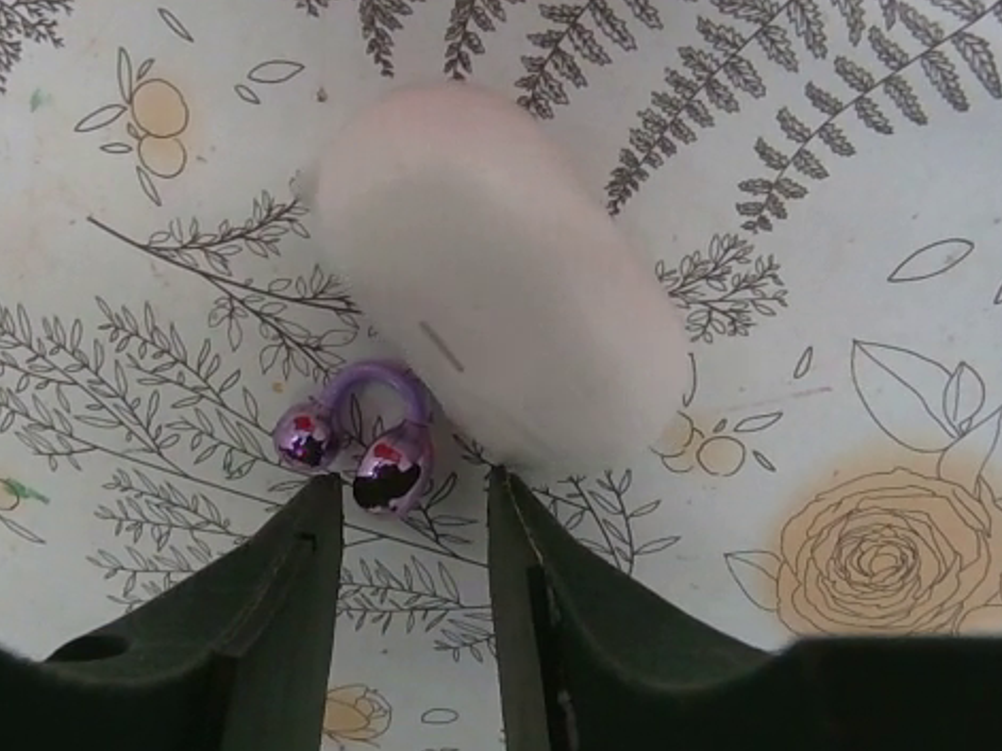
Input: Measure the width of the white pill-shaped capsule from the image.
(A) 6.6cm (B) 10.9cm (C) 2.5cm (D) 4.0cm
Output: D
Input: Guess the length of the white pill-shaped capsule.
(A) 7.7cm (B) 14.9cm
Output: A
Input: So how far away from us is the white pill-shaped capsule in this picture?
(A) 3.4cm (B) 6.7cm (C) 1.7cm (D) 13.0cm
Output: D
